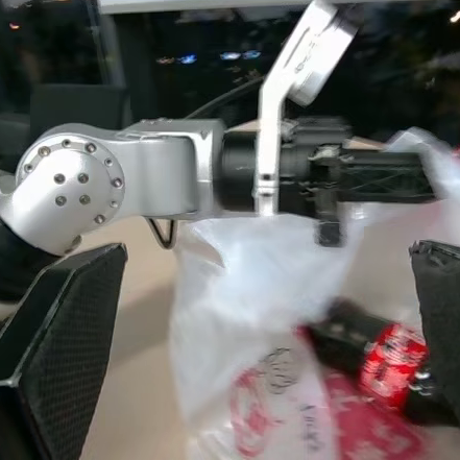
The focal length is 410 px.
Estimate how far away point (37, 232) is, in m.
0.222
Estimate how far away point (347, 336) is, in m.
0.282
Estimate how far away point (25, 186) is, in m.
0.219
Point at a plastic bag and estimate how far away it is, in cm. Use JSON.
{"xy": [280, 412], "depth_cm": 27.5}
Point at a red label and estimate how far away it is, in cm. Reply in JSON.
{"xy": [398, 353], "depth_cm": 26.2}
